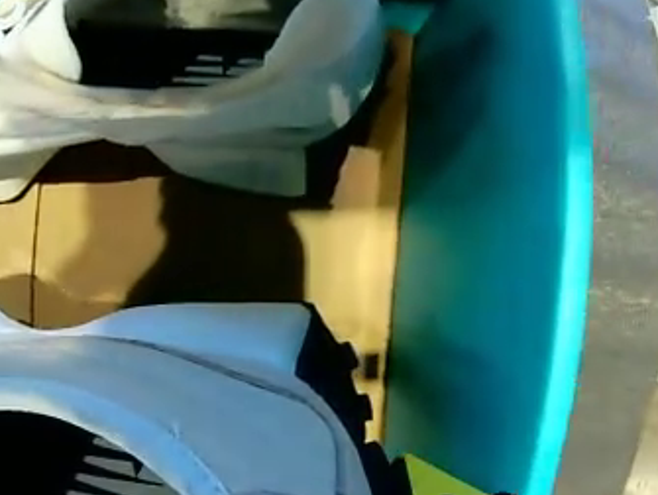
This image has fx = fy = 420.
Is it pixel column 332, row 154 or the teal cardboard shoebox @ column 509, row 211 that's closer to the camera?
the teal cardboard shoebox @ column 509, row 211
How far is pixel column 110, row 301 from me, looking through this camera?
approx. 20.1 cm
Depth estimate for pixel column 580, row 201, please.
approx. 9.3 cm
Which one is more distant from the lens: pixel column 317, row 281 or pixel column 495, row 405?
pixel column 317, row 281
How far away from the viewer does pixel column 625, row 226 sit?
approx. 25.6 cm
distance camera pixel column 242, row 4
approx. 15.6 cm
